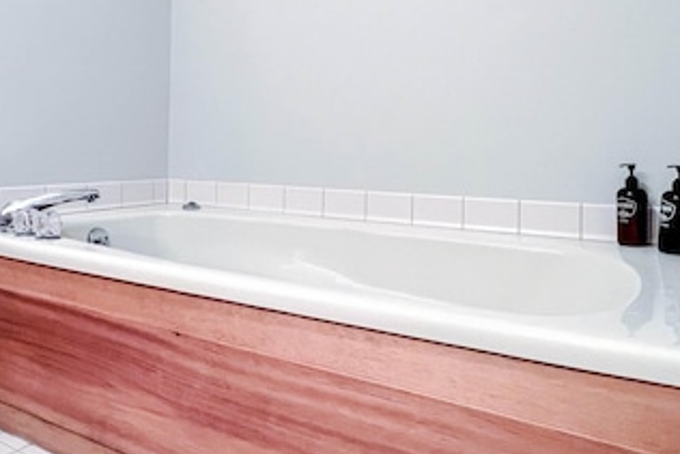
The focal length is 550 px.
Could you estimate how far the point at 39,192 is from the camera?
1.81m

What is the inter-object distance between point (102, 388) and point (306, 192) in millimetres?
1010

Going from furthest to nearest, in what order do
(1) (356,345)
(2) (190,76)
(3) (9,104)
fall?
1. (2) (190,76)
2. (3) (9,104)
3. (1) (356,345)

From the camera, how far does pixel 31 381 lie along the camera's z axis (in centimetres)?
138

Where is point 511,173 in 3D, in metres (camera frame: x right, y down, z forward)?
(0.51, -0.17, 1.70)

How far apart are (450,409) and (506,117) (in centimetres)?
110

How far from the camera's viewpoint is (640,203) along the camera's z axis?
151 centimetres

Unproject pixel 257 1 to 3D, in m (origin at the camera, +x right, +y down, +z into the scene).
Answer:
(-0.33, -0.88, 2.07)

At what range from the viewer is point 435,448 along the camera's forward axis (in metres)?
0.86

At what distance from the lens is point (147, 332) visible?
1.16 meters

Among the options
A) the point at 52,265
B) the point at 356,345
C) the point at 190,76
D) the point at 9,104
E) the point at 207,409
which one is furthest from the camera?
the point at 190,76

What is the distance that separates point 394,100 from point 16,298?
129 cm

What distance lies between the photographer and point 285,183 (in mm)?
2062

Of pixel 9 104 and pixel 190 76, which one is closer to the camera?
pixel 9 104

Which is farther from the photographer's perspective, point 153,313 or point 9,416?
point 9,416

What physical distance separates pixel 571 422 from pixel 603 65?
1166mm

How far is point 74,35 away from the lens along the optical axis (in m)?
1.88

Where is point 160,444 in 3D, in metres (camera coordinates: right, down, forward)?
(-0.39, 0.47, 1.16)

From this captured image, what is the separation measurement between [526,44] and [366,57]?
20.3 inches

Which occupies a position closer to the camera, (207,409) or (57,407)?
(207,409)

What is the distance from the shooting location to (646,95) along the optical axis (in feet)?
5.07

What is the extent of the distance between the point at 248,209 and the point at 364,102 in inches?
24.6

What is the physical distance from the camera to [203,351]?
3.56 ft
